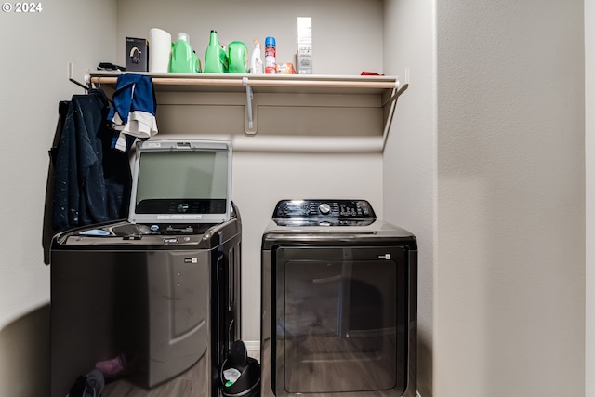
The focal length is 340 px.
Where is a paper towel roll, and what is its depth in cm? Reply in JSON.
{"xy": [159, 50], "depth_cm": 211.0}
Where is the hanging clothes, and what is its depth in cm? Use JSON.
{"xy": [89, 167], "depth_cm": 186.6}
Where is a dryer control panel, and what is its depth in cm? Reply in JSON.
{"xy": [323, 213], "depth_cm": 223.0}
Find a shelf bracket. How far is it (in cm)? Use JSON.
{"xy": [392, 109], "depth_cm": 216.5}
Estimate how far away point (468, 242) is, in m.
1.624
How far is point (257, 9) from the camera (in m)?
2.368
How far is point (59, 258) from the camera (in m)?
1.526
